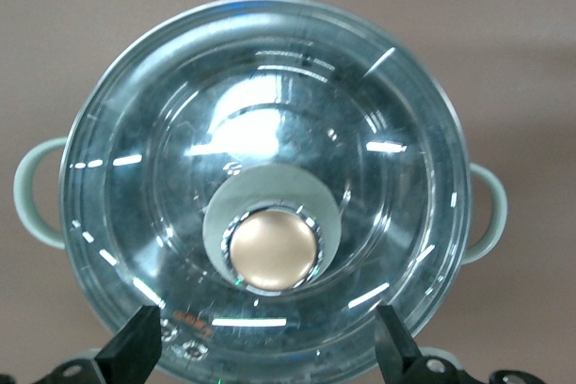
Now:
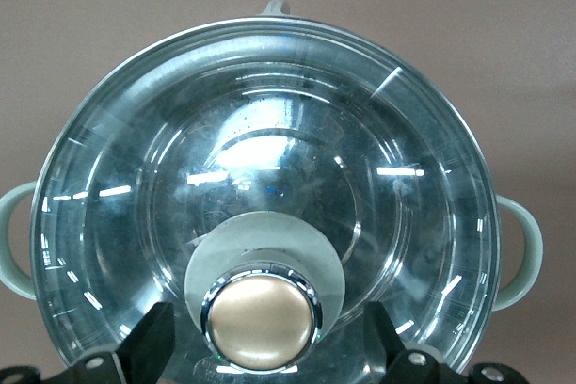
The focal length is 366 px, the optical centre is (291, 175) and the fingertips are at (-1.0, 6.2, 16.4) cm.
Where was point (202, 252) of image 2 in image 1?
[219, 197]
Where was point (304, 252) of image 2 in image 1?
[308, 199]
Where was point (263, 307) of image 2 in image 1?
[275, 238]
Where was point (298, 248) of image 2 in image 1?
[303, 194]
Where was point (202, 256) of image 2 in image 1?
[219, 200]
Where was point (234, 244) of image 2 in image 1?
[248, 190]
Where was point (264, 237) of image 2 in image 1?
[273, 185]
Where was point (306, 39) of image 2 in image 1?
[308, 19]
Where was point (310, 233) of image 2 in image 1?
[312, 183]
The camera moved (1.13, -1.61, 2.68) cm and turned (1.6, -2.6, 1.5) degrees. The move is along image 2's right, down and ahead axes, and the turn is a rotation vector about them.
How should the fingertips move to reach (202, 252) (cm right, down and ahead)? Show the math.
Match in image 1: (219, 197)
Lens distortion: small
With the camera's turn undone = (219, 197) rotated by (-1.6, 2.6, -1.5) degrees = (237, 209)
Disparity in y = 209 - 252 = -43 px
Pixels from centre = 209 - 175 = 34 px
Depth = (focal length × move down - pixels from centre × move ahead) / disparity = (366 × (-1.61) - 34 × 2.68) / (-43) = (-589.26 - 91.12) / (-43) = -680.38 / (-43) = 15.8 cm
Right of the camera = (x - centre x) × depth / focal length = (202 - 291) × 15.8 / 366 = -3.8 cm
Down from the camera = (y - centre y) × depth / focal length = (252 - 175) × 15.8 / 366 = 3.3 cm
From the fingertips = (right, down, depth) - fingertips = (-3.8, 3.3, 15.8) - (-1.0, 6.2, 16.4) = (-2.8, -2.9, -0.6) cm
Is that point where the fingertips would close? no
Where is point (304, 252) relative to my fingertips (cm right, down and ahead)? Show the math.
Match in image 1: (308, 199)
Lens distortion: small
With the camera's turn undone = (308, 199) rotated by (-1.6, 2.6, -1.5) degrees = (326, 209)
Disparity in y = 209 - 252 = -43 px
Pixels from centre = 209 - 175 = 34 px
Depth = (focal length × move down - pixels from centre × move ahead) / disparity = (366 × (-1.61) - 34 × 2.68) / (-43) = (-589.26 - 91.12) / (-43) = -680.38 / (-43) = 15.8 cm
Right of the camera = (x - centre x) × depth / focal length = (304 - 291) × 15.8 / 366 = 0.6 cm
Down from the camera = (y - centre y) × depth / focal length = (252 - 175) × 15.8 / 366 = 3.3 cm
From the fingertips = (right, down, depth) - fingertips = (0.6, 3.3, 15.8) - (-1.0, 6.2, 16.4) = (1.6, -2.9, -0.6) cm
Is that point where the fingertips would close? no
